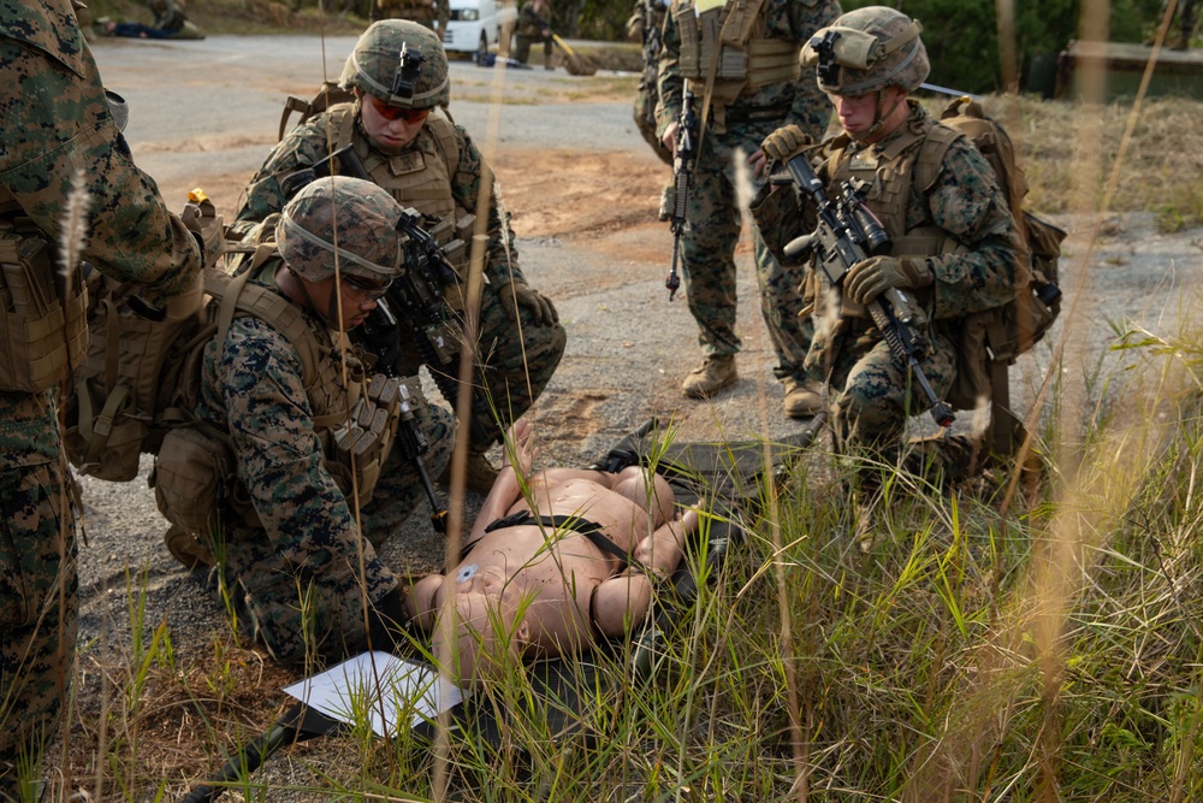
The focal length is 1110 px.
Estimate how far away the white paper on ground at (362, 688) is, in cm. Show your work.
Edges: (284, 690), (462, 698)
Actual size ≈ 39.5 cm
Size in the image = √((462 - 284)² + (698 - 690)²) = 178 px
Distance from the camera = focal length × actual size / size in the image = 1110 × 39.5 / 178 = 246.3 cm
